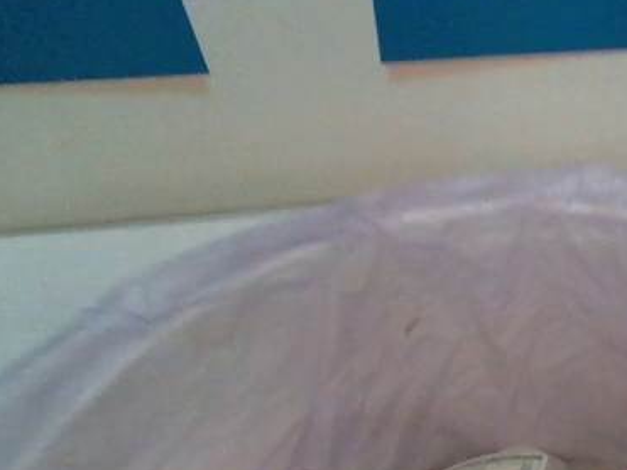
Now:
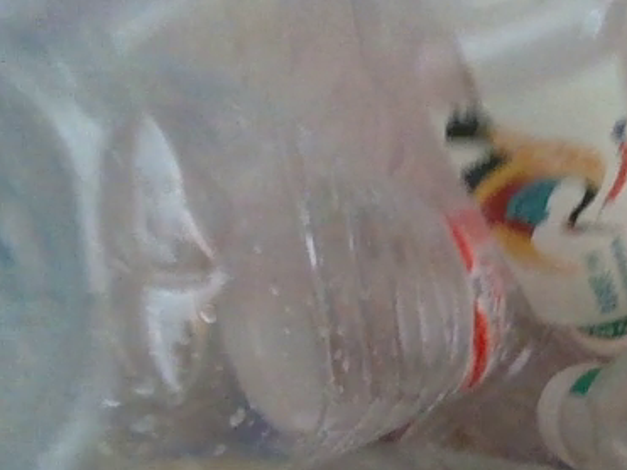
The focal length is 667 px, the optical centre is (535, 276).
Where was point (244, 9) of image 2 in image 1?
[212, 317]
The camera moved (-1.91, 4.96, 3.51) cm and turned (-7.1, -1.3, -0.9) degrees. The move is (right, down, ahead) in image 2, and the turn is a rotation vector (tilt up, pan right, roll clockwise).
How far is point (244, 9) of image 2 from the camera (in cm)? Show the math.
In image 1: (212, 317)
Lens distortion: small
Without the rotation = (212, 317) rotated by (7.1, 1.3, 0.9) degrees = (230, 229)
Disparity in y = 229 - 9 = 220 px
Pixels from centre = 229 - 276 = -47 px
Depth = (focal length * move down - pixels from centre * move ahead) / disparity = (667 * 4.96 - (-47) * 3.51) / 220 = (3308.32 - (-164.97)) / 220 = 3473.29 / 220 = 15.8 cm
